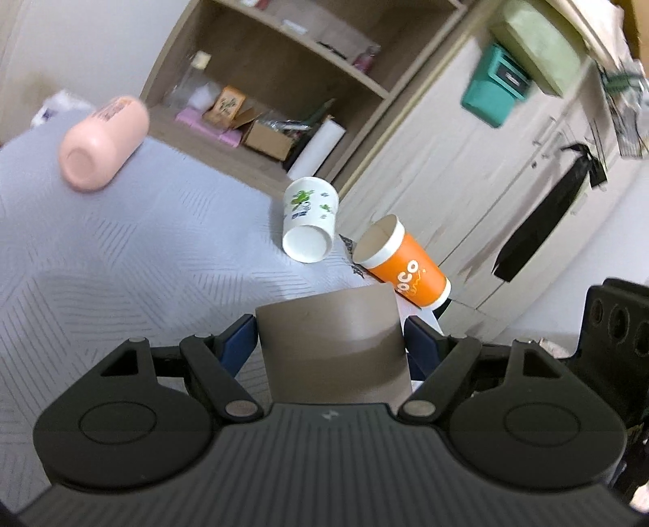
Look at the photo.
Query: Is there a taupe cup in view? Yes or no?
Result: Yes.
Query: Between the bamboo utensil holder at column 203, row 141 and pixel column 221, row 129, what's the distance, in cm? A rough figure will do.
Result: Not found.
